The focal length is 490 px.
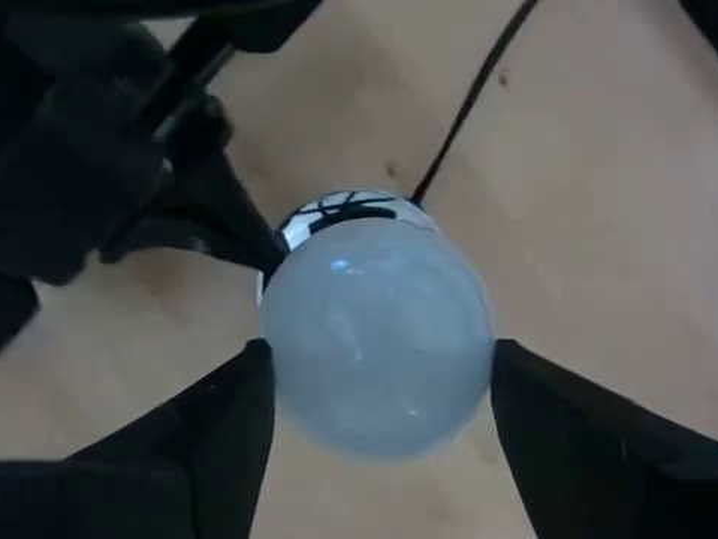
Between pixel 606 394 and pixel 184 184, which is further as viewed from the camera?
pixel 184 184

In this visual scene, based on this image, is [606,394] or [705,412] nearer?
[606,394]

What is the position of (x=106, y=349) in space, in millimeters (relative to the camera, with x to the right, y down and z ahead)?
(-132, 42, 246)

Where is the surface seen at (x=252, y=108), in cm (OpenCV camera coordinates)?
(-5.3, -7.9, 23.8)

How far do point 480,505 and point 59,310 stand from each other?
0.242 meters

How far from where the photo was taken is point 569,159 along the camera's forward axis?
0.243 meters

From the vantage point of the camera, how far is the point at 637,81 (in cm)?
24.0

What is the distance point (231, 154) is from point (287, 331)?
161 mm

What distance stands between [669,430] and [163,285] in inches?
8.94

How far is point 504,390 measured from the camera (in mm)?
96

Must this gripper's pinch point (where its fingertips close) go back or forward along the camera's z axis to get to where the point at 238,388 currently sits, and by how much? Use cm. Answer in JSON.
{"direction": "back", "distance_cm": 3.1}

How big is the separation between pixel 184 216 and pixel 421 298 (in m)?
0.114

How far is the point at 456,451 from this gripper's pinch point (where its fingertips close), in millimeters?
168

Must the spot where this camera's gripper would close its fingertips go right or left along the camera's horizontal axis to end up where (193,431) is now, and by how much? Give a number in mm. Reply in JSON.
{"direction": "left", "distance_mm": 27}

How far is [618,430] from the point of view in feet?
0.219

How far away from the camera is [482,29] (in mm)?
237

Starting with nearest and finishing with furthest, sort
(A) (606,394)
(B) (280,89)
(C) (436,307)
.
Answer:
(A) (606,394), (C) (436,307), (B) (280,89)

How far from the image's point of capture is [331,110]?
23.9 centimetres

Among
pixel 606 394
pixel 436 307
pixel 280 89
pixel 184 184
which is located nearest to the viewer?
pixel 606 394

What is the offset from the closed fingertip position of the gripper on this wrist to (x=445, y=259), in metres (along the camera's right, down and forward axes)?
(0.013, -0.021, -0.005)

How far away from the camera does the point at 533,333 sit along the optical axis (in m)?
0.249

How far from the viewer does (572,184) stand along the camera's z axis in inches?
9.60

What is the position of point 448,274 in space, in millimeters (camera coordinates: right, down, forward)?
(18, 1, 103)

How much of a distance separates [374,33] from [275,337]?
0.612ft

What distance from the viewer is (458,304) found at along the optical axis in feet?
0.336

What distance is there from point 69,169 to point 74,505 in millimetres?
99

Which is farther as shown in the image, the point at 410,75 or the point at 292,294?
the point at 410,75
